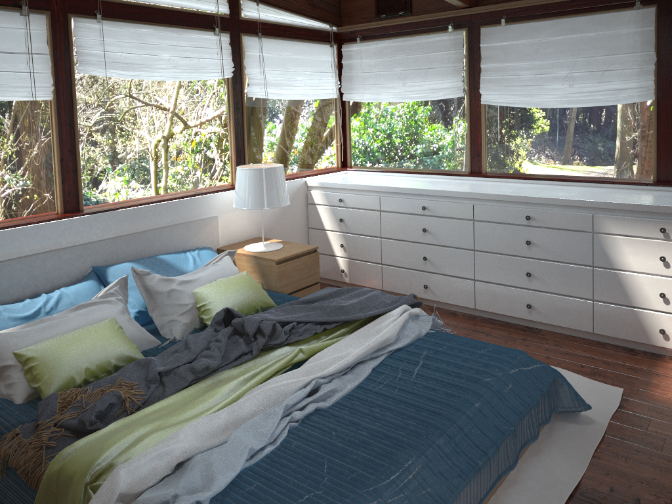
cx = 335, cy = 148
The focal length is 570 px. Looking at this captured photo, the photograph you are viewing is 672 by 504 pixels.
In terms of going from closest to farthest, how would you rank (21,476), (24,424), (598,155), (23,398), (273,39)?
(21,476)
(24,424)
(23,398)
(598,155)
(273,39)

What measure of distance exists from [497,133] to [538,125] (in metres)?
0.33

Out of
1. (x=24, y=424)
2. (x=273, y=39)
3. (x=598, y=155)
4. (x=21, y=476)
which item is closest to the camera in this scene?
(x=21, y=476)

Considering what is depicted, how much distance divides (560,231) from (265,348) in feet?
6.58

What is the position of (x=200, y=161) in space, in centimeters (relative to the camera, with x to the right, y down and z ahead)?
(-100, 10, 421)

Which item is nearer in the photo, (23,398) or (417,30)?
(23,398)

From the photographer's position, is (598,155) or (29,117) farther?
(598,155)

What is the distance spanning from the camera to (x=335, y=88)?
5.37 meters

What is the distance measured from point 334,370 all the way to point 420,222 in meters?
1.95

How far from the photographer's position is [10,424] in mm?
2261

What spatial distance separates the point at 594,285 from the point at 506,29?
1.97 metres

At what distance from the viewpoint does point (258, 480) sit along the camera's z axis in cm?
184

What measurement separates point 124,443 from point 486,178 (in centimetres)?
330

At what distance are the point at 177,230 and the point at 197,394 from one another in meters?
1.70

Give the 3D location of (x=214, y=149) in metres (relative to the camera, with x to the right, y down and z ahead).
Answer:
(-0.91, 0.01, 4.31)

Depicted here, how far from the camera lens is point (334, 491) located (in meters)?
1.77

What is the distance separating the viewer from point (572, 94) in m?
4.10

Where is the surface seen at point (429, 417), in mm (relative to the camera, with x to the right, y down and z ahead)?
(357, 1025, 2183)

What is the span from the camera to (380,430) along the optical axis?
6.91 ft

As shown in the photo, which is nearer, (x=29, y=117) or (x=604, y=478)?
(x=604, y=478)

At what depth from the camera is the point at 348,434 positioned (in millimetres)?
2081

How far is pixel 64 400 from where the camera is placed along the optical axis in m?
2.28

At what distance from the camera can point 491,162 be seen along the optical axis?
4608mm
